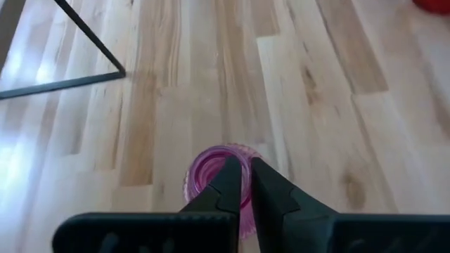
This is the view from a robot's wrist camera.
Give the lateral move that would center the gripper on the ribbed pink vase near x=208, y=162. Measure in m. Reply in plain English.

Should be 0.021m left.

How far ahead of the fingertips, in the direction they point, is the ribbed pink vase near x=208, y=162 (m)? Reply in plain English.

About 0.022m, forward only.

